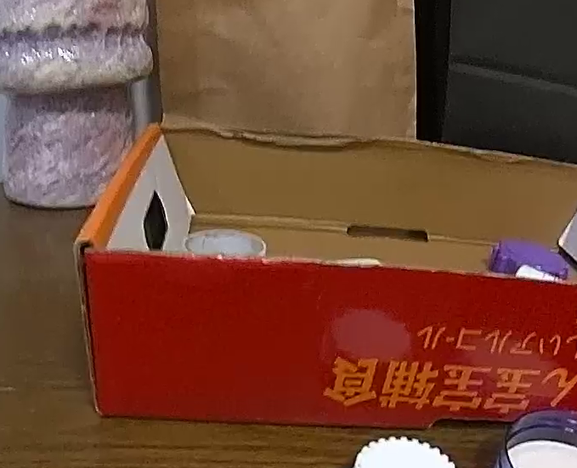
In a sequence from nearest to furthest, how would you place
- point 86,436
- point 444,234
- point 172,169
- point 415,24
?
1. point 86,436
2. point 172,169
3. point 444,234
4. point 415,24

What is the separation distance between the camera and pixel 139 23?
1.472 ft

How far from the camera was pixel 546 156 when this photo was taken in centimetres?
48.3

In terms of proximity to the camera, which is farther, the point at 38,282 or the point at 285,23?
the point at 285,23

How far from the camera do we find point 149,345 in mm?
215

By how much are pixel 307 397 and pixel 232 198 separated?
226 mm

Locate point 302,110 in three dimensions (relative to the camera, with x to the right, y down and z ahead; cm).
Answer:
(1.4, -9.6, 49.1)

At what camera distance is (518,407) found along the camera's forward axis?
238 mm

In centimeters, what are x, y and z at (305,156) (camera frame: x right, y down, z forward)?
(1.2, -5.2, 42.8)

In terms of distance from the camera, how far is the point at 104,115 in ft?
1.498

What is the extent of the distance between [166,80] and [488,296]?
36.0 cm

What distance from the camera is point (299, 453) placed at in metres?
0.220

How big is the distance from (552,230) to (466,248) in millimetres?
77

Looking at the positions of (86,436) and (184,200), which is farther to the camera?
(184,200)

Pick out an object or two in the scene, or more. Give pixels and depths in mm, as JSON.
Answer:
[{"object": "box", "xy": [409, 351], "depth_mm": 223}, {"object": "brown paper bag", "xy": [281, 2], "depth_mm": 474}]

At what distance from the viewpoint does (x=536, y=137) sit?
47.7cm

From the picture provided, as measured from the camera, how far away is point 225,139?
1.372 feet

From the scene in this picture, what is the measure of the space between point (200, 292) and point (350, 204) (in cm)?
24.8
